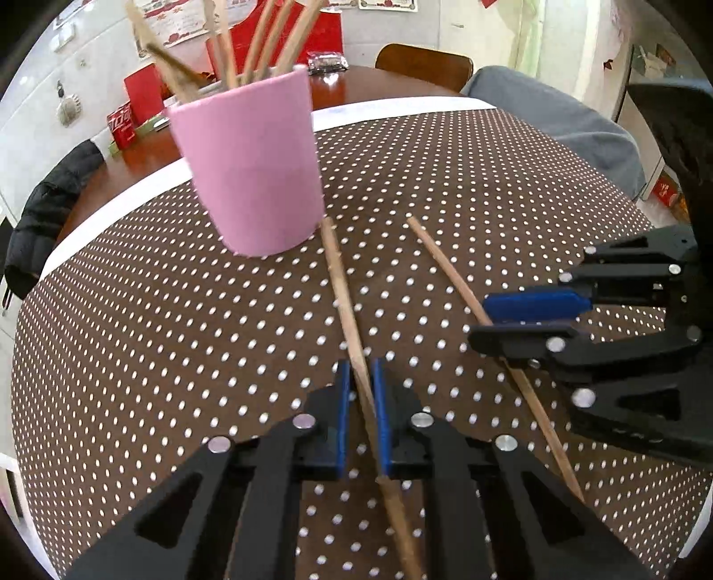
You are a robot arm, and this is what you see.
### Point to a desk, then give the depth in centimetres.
(133, 338), 14.3cm

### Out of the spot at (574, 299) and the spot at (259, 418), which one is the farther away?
the spot at (259, 418)

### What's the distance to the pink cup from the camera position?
12.4cm

